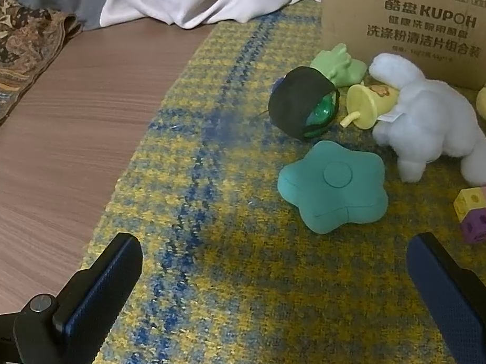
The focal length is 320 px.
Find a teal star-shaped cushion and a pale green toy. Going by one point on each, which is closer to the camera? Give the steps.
Teal star-shaped cushion: pixel (334, 186), depth ≈ 22.4 cm
Pale green toy: pixel (337, 65), depth ≈ 31.8 cm
Comparison: 22.4 < 31.8
Answer: teal star-shaped cushion
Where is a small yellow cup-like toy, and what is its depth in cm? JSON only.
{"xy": [372, 101], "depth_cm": 27.2}
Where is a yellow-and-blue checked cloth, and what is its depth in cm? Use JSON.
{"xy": [258, 332], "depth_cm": 17.3}
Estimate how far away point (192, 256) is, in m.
0.21
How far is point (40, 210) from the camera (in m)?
0.25
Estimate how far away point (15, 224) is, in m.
0.23
